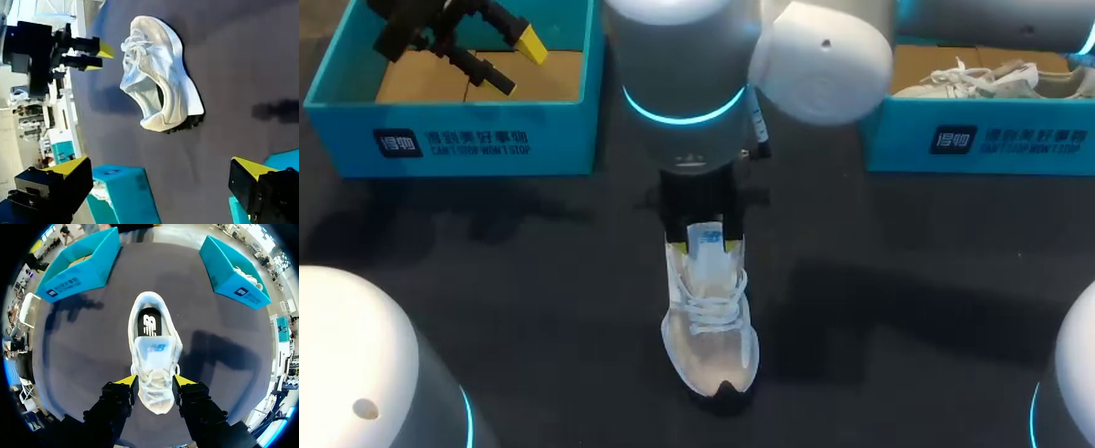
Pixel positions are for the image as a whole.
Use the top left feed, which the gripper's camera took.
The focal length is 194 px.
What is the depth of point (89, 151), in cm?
100.2
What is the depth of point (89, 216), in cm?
428.4
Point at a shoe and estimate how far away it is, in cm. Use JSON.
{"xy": [157, 77], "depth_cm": 35.6}
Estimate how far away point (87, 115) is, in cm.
95.9
